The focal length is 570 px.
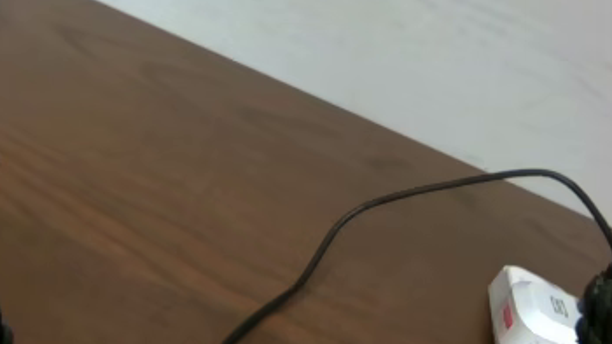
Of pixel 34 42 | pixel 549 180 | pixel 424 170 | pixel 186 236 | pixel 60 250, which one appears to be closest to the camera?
pixel 60 250

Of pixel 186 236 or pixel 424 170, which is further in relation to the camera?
pixel 424 170

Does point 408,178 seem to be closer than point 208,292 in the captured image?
No

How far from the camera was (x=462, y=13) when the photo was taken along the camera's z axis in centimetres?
55.4

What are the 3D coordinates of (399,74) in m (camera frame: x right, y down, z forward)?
(0.097, -0.103, 0.596)

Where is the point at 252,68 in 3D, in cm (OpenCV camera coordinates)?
(-6.0, -11.5, 62.7)

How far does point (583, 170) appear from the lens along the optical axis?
603 mm

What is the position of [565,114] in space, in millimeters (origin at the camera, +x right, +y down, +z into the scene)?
(261, -59, 580)

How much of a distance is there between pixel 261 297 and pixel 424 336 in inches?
4.31

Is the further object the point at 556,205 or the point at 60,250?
the point at 556,205

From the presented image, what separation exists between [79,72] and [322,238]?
0.854ft

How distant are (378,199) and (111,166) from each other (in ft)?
0.725

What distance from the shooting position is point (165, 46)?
0.594m

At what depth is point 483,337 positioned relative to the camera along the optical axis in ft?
1.282

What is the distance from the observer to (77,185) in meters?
0.368

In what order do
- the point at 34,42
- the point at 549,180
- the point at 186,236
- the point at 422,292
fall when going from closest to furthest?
the point at 186,236 → the point at 422,292 → the point at 34,42 → the point at 549,180

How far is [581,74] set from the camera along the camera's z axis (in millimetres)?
559

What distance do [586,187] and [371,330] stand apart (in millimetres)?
369

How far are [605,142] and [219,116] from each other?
39.0cm

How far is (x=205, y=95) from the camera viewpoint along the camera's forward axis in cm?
53.7

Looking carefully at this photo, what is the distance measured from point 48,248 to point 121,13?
1.277ft

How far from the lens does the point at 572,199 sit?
620 mm

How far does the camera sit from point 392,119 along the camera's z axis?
2.037ft
